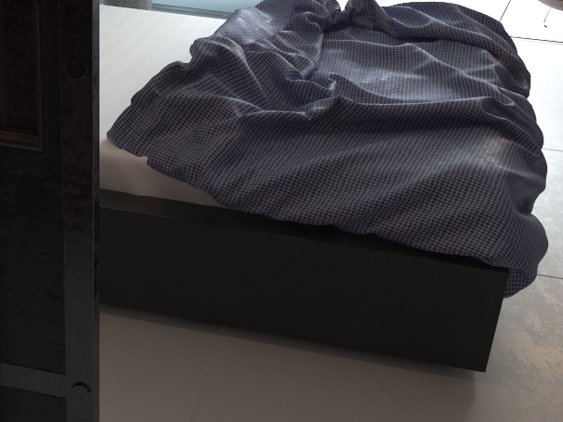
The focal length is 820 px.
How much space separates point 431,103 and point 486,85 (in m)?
0.30

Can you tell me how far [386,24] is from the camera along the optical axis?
2.98m

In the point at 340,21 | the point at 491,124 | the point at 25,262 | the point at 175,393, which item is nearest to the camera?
the point at 25,262

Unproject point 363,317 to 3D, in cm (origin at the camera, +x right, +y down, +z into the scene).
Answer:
(21, 27, 213)

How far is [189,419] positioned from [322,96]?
987 millimetres

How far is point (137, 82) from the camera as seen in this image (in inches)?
104

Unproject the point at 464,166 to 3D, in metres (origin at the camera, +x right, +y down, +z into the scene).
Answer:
(0.46, -0.11, 2.08)

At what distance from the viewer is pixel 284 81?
2.40 meters

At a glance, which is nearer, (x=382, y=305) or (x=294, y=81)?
(x=382, y=305)

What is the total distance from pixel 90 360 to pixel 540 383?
1.55 metres

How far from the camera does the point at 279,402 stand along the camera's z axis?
2024 millimetres

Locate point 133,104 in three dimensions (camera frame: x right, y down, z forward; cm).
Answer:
(-40, -29, 219)

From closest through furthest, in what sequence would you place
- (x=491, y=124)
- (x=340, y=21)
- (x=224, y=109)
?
(x=224, y=109) < (x=491, y=124) < (x=340, y=21)

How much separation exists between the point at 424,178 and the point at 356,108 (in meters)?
0.31

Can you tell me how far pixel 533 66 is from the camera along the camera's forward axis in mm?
4667

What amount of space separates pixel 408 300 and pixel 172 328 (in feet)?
2.08

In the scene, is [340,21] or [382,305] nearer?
[382,305]

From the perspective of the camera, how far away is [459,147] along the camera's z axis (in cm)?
217

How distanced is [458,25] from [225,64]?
108 centimetres

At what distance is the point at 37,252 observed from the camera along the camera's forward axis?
2.92ft

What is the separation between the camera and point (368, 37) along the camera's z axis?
2.99 m

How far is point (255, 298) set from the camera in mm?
2157

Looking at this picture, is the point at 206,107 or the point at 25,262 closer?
the point at 25,262
